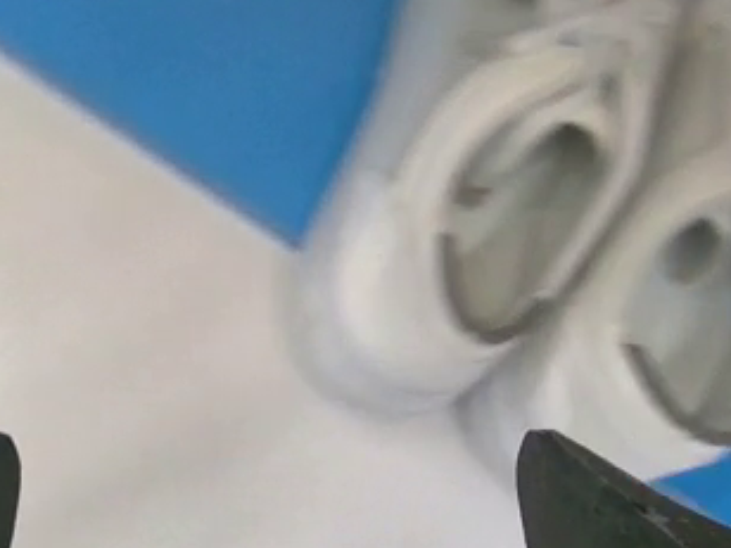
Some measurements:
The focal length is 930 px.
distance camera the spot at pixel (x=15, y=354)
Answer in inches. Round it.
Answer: It's 11 inches away.
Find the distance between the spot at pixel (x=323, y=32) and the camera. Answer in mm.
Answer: Roughly 340 millimeters from the viewpoint.
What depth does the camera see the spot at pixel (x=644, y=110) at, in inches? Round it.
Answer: Approximately 11 inches.
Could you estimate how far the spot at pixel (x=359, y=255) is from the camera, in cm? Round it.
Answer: The depth is 28 centimeters.
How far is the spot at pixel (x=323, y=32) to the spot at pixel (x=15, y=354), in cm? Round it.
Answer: It's about 16 centimeters.
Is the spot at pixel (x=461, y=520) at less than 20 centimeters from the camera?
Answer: no
